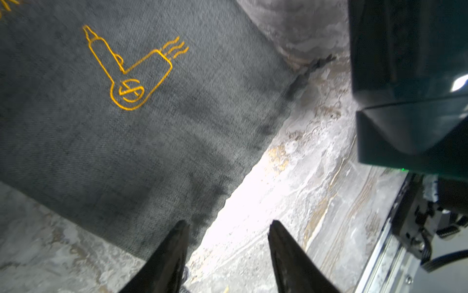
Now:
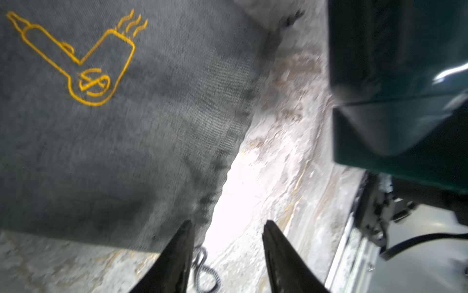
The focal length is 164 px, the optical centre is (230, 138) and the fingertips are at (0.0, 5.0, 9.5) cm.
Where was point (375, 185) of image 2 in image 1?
[418, 192]
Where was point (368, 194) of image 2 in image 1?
[409, 202]
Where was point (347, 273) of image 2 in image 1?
[382, 281]
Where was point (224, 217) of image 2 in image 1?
[253, 203]
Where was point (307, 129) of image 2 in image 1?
[344, 127]
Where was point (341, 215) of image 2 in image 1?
[377, 219]
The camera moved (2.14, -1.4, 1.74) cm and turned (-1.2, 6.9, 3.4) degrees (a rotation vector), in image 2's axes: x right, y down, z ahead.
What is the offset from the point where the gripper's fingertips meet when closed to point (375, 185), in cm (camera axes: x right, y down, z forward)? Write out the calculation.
Match in image 1: (418, 192)
Lens distortion: small
Without the rotation = (418, 192) rotated by (1.2, -6.9, -3.4) degrees = (379, 173)
Shift in y = 173 - 185 = -12 px
Pixels from centre = 173 - 138 = 35 px
Depth = (focal length * move down - pixels from centre * move ahead) / shift = (164 * (-1.4) - 35 * 1.74) / (-12) = (-229.6 - 60.9) / (-12) = -290.5 / (-12) = 24.2 cm
Right of the camera ~ 21.5 cm
Down from the camera ~ 6.4 cm
Offset = (right, down, depth) - fingertips = (21.5, 6.4, 24.2) - (0.0, 5.0, 9.5) = (21.5, 1.4, 14.7) cm
Is that point where the fingertips would close? no
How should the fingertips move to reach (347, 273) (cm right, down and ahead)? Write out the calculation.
Match in image 1: (382, 281)
Lens distortion: small
Without the rotation = (382, 281) rotated by (1.2, -6.9, -3.4) degrees = (354, 254)
Shift in y = 254 - 273 = -19 px
Pixels from centre = 254 - 138 = 116 px
Depth = (focal length * move down - pixels from centre * move ahead) / shift = (164 * (-1.4) - 116 * 1.74) / (-19) = (-229.6 - 201.84) / (-19) = -431.44 / (-19) = 22.7 cm
Right of the camera ~ 16.3 cm
Down from the camera ~ 17.5 cm
Offset = (right, down, depth) - fingertips = (16.3, 17.5, 22.7) - (0.0, 5.0, 9.5) = (16.3, 12.5, 13.2) cm
Is that point where the fingertips would close? no
